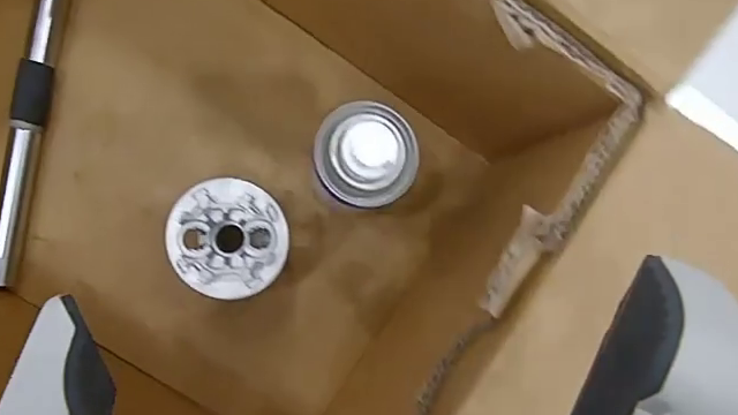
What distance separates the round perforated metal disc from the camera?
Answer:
28.3 centimeters, roughly.
